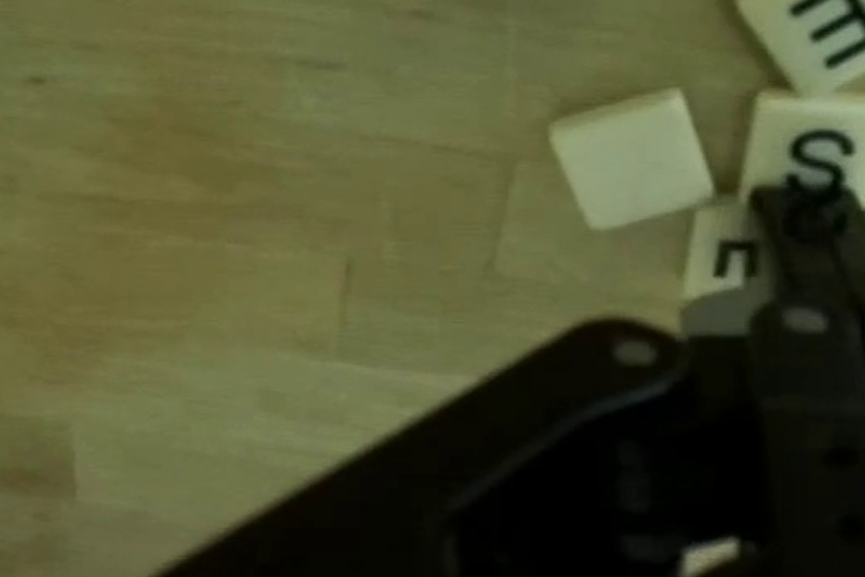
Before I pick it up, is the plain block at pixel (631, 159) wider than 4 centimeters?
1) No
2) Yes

1

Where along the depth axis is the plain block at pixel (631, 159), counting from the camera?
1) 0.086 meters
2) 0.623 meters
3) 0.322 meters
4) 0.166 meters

4

